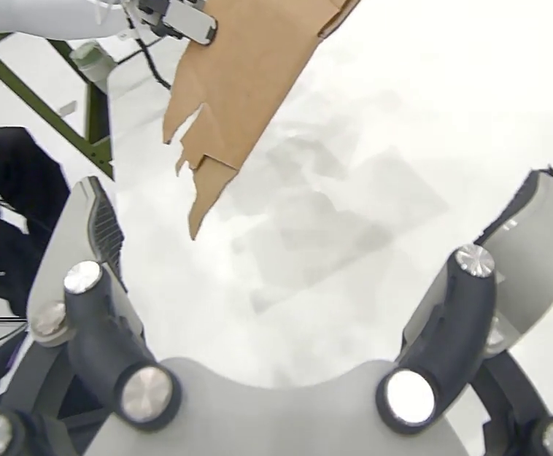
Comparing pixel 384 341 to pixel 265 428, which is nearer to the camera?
pixel 265 428

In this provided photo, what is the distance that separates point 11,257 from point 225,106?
794 mm

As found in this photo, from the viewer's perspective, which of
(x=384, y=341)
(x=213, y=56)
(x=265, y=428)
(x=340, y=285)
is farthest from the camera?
(x=340, y=285)

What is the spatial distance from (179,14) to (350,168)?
20.1cm

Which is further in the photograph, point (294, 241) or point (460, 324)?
point (294, 241)

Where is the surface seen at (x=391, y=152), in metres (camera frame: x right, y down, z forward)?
(0.105, -0.069, 0.323)

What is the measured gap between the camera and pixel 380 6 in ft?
1.395

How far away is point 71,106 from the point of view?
1839 mm

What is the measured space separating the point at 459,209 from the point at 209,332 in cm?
23.1

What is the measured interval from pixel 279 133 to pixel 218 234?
13.0 centimetres

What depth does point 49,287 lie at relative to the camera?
9.1 centimetres

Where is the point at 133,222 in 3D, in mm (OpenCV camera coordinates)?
(-171, -6, 415)

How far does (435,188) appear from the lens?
11.46 inches

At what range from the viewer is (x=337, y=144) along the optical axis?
351 millimetres

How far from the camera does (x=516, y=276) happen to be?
7.9 centimetres

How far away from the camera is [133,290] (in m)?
0.370

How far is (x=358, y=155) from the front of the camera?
0.335 metres

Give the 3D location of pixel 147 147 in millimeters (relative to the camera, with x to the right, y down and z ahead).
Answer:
(-185, -110, 473)

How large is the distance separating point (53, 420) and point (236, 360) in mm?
223

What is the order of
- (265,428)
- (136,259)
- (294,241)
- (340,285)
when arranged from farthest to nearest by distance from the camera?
(136,259) → (294,241) → (340,285) → (265,428)

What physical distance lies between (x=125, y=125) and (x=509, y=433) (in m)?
0.564

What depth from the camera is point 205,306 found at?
330 millimetres

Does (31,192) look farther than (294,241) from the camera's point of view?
Yes
